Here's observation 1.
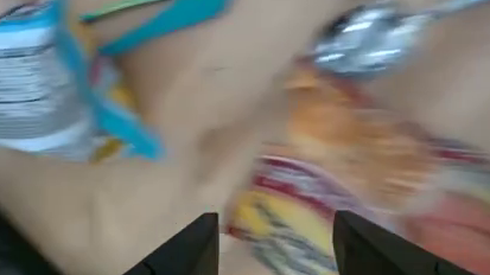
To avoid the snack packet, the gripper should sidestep right.
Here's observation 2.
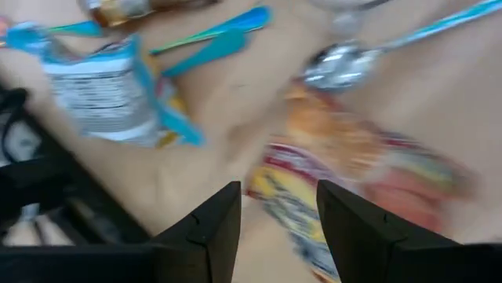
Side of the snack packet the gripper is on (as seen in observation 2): right
